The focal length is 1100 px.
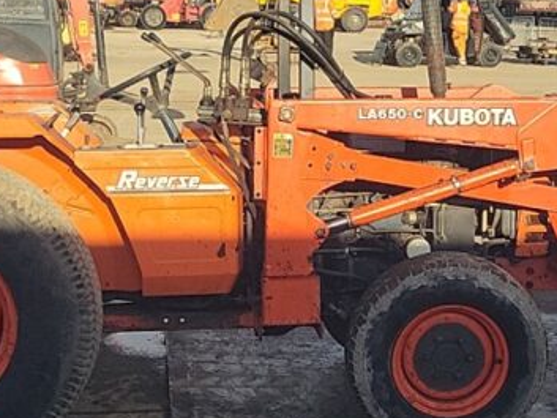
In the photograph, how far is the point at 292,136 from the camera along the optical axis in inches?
167

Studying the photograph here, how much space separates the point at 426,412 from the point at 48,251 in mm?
1541

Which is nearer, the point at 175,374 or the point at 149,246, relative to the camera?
the point at 149,246

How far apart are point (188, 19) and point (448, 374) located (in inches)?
1368

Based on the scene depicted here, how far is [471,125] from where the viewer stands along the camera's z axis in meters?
4.23

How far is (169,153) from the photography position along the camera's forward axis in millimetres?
4329

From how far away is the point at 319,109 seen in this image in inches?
166

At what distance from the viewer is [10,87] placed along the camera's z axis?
31.3ft

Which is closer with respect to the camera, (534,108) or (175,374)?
(534,108)

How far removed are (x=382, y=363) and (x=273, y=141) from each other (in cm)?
94

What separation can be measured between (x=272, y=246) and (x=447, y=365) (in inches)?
31.9

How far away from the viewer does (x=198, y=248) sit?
4344 mm

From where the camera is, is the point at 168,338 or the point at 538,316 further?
the point at 168,338

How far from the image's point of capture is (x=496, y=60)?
24.3 metres

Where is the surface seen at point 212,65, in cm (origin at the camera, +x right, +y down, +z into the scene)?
(-113, -246, 1886)

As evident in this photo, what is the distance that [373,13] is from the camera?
3718 centimetres

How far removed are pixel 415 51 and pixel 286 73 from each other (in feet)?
63.4

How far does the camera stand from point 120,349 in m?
5.44

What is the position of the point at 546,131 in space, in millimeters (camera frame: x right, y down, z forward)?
(1045, -301, 4215)

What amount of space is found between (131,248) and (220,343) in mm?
1359

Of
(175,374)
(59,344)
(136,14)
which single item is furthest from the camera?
(136,14)

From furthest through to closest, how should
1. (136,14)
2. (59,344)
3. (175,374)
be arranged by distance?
(136,14)
(175,374)
(59,344)

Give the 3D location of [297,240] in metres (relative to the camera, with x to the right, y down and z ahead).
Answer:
(0.07, 0.12, 4.24)
